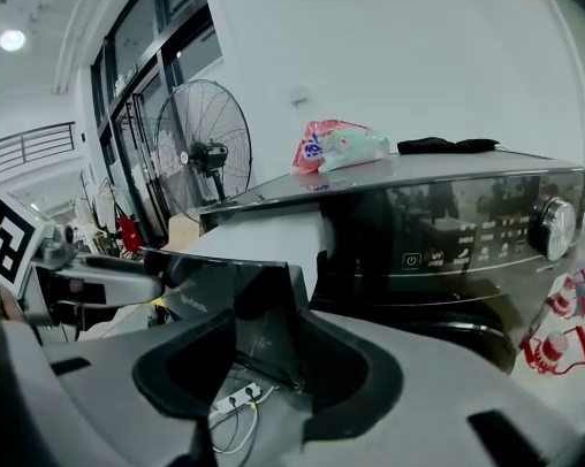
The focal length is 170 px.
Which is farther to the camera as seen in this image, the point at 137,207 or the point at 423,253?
the point at 137,207

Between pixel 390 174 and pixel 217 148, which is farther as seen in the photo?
pixel 217 148

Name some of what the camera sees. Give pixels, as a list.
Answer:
- panel [240, 292]

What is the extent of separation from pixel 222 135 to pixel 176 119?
92.5 centimetres

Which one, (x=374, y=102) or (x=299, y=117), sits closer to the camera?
(x=374, y=102)

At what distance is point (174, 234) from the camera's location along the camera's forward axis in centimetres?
132.0

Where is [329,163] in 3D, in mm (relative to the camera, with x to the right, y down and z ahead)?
(88, -157, 377)

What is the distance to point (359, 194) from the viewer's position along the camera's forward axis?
16.4 centimetres

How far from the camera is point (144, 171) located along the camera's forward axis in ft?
5.938

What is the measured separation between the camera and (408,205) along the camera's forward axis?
0.148 meters

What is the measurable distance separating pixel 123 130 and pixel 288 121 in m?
2.939

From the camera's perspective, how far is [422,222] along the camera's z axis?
0.148 metres

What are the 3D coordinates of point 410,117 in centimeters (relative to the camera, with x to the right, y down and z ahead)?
(57.2, -52.4, 65.2)

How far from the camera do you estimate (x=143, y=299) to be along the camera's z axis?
114 mm

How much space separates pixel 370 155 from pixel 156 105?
8.098 feet

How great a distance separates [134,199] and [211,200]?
185.9 cm

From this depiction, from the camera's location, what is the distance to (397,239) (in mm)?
162

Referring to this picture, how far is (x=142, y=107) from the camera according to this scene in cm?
143.7
